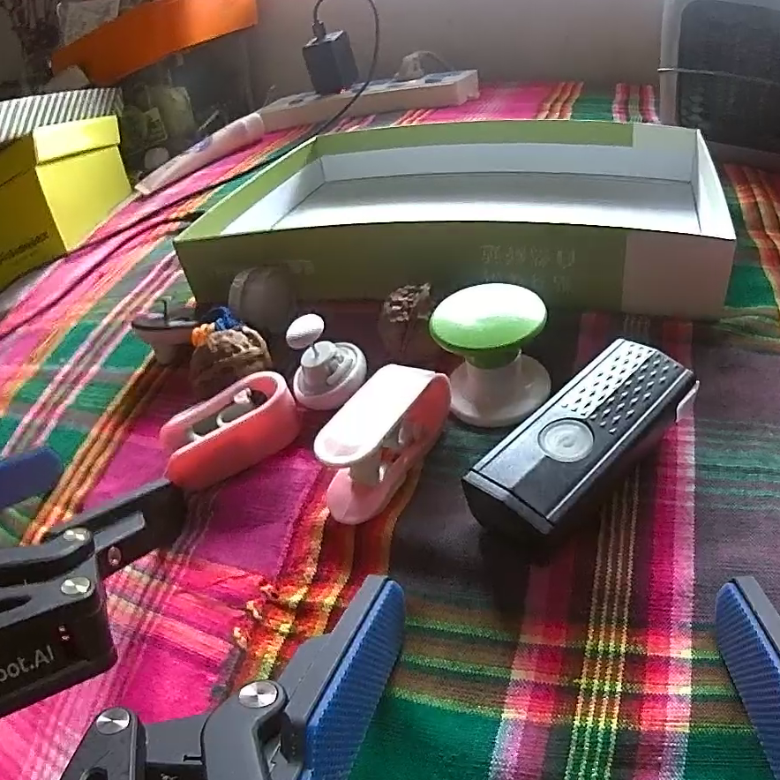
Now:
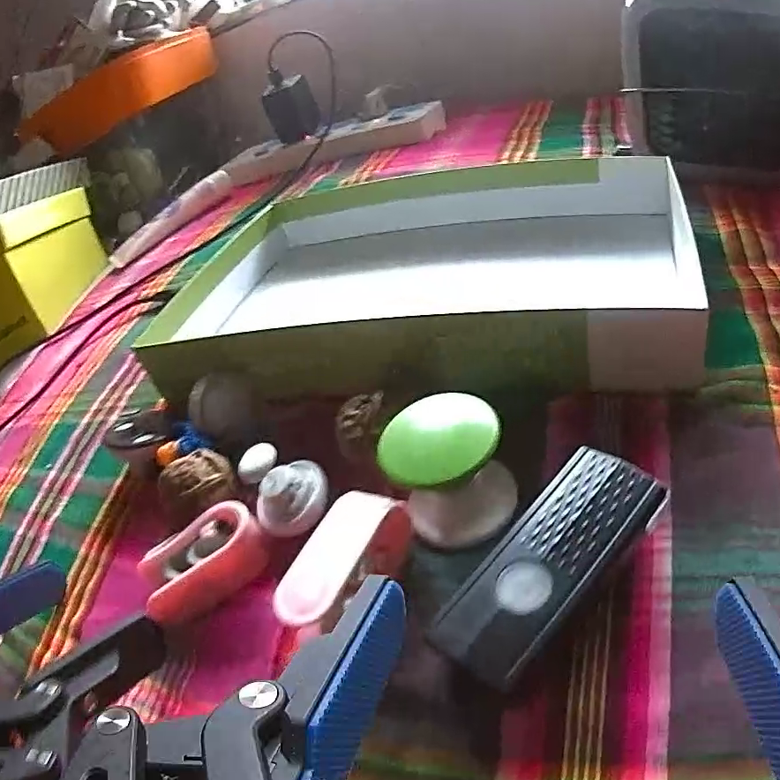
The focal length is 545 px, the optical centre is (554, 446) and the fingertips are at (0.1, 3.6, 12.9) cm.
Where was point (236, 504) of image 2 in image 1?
[274, 374]
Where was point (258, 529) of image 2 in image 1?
[291, 400]
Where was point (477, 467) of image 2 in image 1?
[521, 344]
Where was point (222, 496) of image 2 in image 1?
[259, 367]
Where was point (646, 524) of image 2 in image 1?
[677, 405]
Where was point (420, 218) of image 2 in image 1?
[457, 163]
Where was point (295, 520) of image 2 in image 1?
[331, 391]
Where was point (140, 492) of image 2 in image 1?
[164, 377]
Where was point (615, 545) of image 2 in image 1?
[650, 416]
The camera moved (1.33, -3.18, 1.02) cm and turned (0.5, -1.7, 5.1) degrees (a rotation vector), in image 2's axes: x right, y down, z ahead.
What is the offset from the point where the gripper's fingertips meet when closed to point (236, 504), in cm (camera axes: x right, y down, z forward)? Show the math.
Match in image 1: (274, 374)
Lens distortion: too large to triangulate
Depth ≈ 14.9 cm
Right of the camera ≈ -10.0 cm
Down from the camera ≈ 1.8 cm
From the fingertips = (right, down, depth) − fingertips = (-10.0, 1.8, 14.9) − (0.1, 3.6, 12.9) = (-10.1, -1.8, 2.0) cm
Would closing now pinch that exact spot? no
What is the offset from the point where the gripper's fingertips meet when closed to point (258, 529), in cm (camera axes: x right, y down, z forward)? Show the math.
Match in image 1: (291, 400)
Lens distortion: too large to triangulate
Depth ≈ 14.9 cm
Right of the camera ≈ -9.2 cm
Down from the camera ≈ 2.6 cm
From the fingertips = (right, down, depth) − fingertips = (-9.2, 2.6, 14.9) − (0.1, 3.6, 12.9) = (-9.3, -1.0, 2.0) cm
Would closing now pinch that exact spot? no
